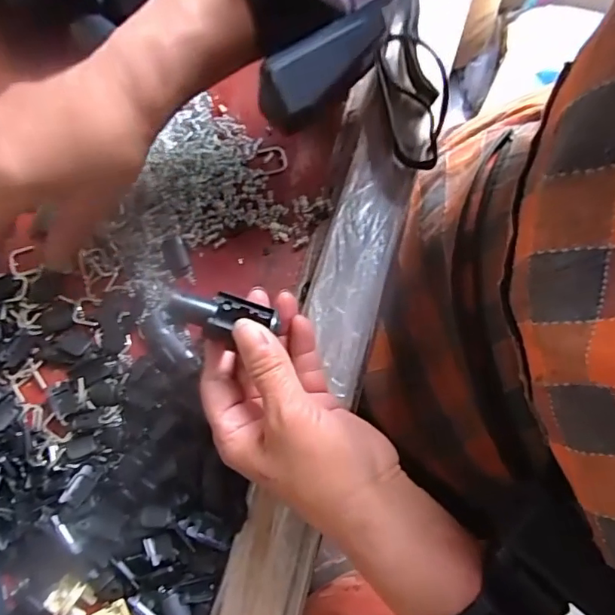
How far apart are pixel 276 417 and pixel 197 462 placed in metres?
0.085

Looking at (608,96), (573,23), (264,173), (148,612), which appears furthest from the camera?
(573,23)

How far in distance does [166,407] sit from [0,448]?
0.322ft

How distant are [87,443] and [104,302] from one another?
89 millimetres

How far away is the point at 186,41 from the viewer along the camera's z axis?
244 mm

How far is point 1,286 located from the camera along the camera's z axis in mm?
304

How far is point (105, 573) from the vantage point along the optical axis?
9.32 inches

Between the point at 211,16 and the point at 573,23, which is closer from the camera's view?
the point at 211,16

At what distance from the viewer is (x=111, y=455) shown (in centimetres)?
26.4

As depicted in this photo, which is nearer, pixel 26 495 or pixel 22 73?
pixel 26 495

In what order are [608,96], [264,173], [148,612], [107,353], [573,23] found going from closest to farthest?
[608,96]
[148,612]
[107,353]
[264,173]
[573,23]

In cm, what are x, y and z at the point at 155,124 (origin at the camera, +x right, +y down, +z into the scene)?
(-7.5, -8.4, 25.4)

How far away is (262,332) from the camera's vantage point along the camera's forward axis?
0.737ft

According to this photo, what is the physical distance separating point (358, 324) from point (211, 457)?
11.3cm

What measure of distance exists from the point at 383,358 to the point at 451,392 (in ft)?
0.207

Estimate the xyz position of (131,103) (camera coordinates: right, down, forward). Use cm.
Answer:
(-8.2, -9.0, 24.2)

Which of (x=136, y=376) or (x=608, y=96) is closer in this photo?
(x=608, y=96)

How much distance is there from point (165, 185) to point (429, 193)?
18.3 centimetres

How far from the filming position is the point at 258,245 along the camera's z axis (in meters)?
0.322

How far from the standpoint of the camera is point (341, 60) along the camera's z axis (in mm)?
273

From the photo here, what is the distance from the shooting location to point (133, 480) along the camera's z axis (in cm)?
25.2

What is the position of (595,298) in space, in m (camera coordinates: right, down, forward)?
(0.093, 0.000, 0.174)

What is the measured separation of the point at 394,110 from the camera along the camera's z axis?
1.102 ft
